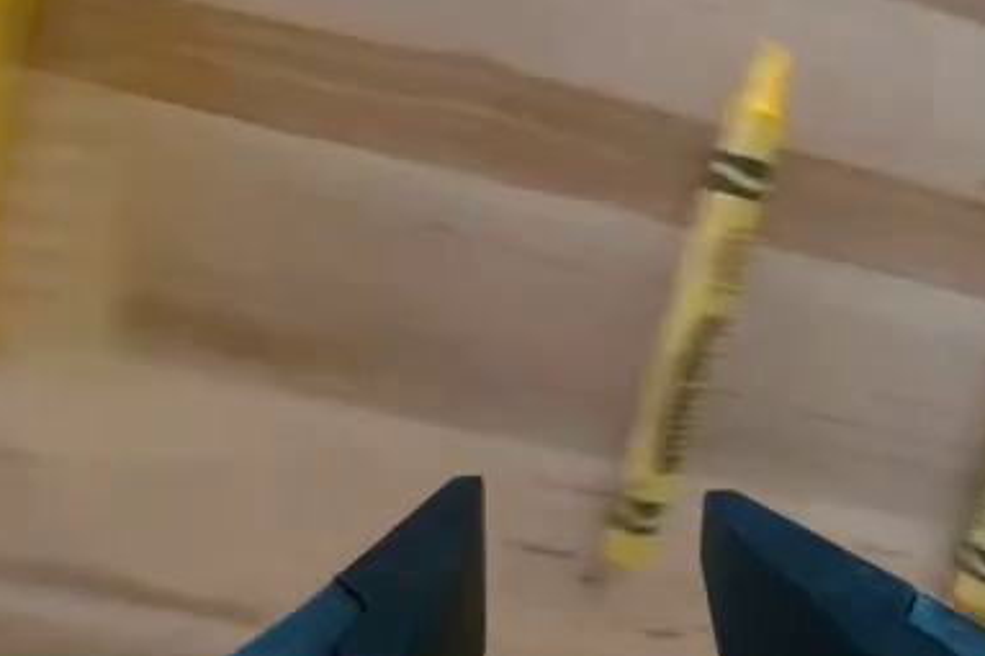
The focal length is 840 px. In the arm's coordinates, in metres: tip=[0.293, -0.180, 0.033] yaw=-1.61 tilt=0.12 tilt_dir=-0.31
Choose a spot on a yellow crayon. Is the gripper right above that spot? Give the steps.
Yellow crayon: pixel (703, 309)
Going straight down, the gripper lands at: (587, 419)
Error right in the image ≈ 0.020 m
Error up in the image ≈ 0.021 m
Image right, in the arm's axes = (cos(yaw), sin(yaw)) = (cos(-1.61), sin(-1.61)) = (-0.039, -0.999)
Image up, in the arm's axes = (-sin(yaw), cos(yaw)) = (0.999, -0.039)
Move = error right · image right + error up · image up = 0.020 · (-0.039, -0.999) + 0.021 · (0.999, -0.039) = (0.020, -0.021) m
Goal = tip + move = (0.293, -0.180) + (0.020, -0.021) = (0.313, -0.201) m
Distance to move = √(0.020² + (-0.021)²) = 0.029 m
Lined up (within 0.02 m)? 0.029 ≥ 0.02, so no
